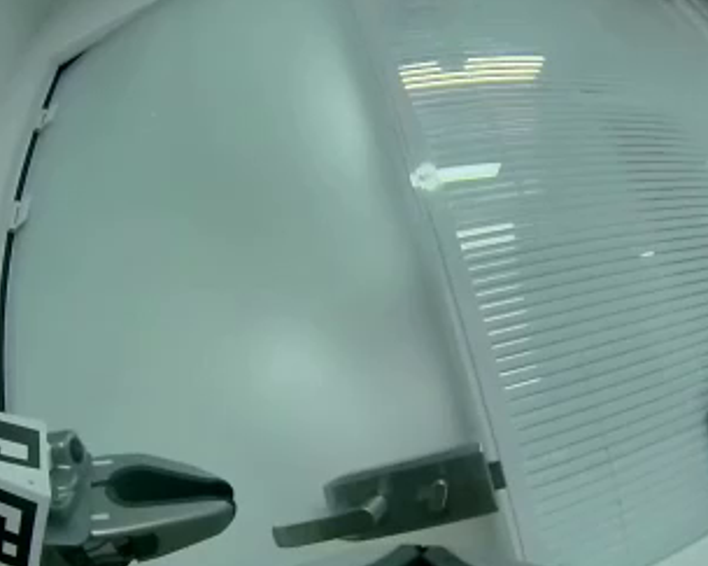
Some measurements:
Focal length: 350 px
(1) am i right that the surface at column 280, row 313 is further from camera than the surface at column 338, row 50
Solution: no
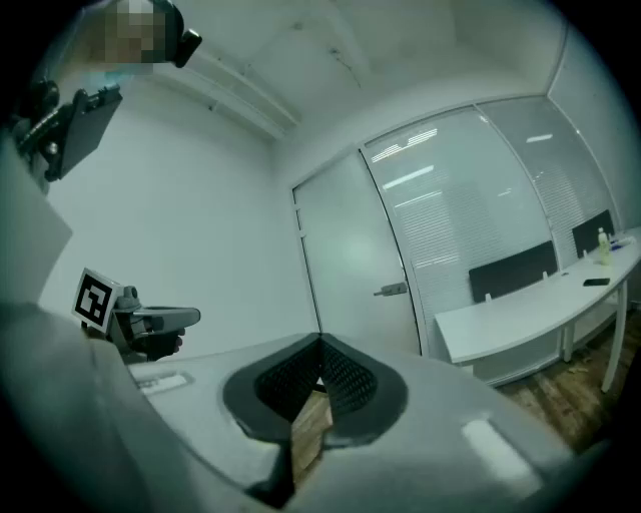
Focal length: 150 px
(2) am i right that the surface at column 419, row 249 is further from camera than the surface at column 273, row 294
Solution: no
